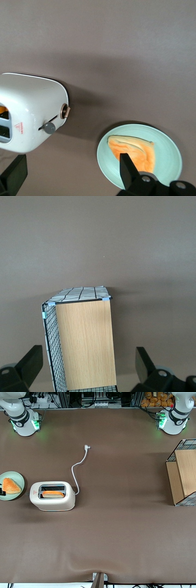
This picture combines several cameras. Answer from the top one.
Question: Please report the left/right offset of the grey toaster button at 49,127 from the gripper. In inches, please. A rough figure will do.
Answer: left by 2 in

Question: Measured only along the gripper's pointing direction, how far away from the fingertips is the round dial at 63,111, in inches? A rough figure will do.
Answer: 9 in

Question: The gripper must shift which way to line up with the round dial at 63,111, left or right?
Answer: left

